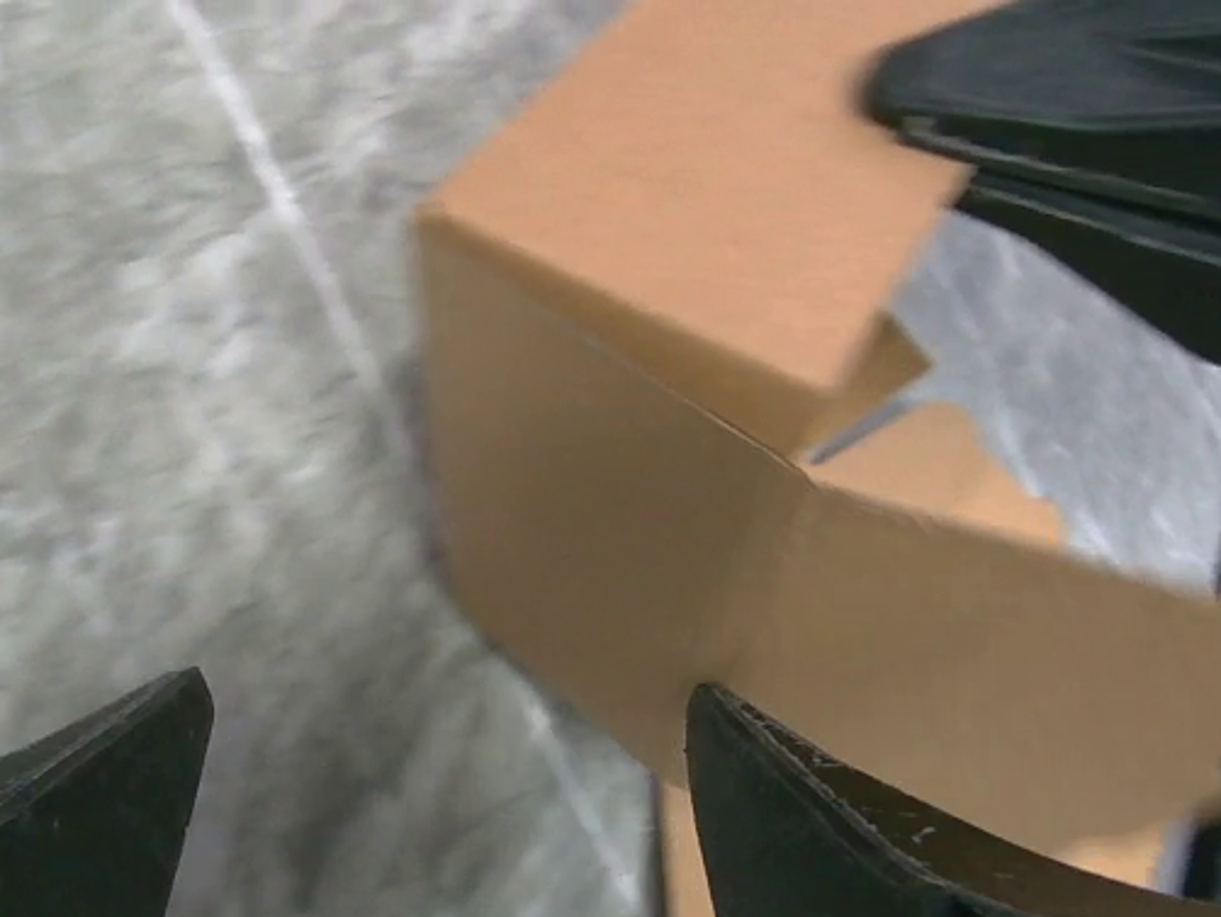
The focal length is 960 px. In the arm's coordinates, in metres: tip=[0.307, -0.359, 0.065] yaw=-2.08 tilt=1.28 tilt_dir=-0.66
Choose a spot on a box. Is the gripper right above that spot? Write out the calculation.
Box: at (665, 266)
Where the gripper would land: (343, 754)
Error right in the picture: about 0.004 m
Error up in the picture: about 0.044 m
Picture right, in the arm's axes = (cos(yaw), sin(yaw)) = (cos(-2.08), sin(-2.08)) = (-0.487, -0.873)
Picture up, in the arm's axes = (-sin(yaw), cos(yaw)) = (0.873, -0.487)
Move = error right * picture right + error up * picture up = 0.004 * (-0.487, -0.873) + 0.044 * (0.873, -0.487) = (0.036, -0.025) m
New position = tip + move = (0.307, -0.359) + (0.036, -0.025) = (0.343, -0.384) m
Length of the move = sqrt(0.036^2 + (-0.025)^2) = 0.044 m
Lined up (within 0.02 m)? 0.044 >= 0.02, so no
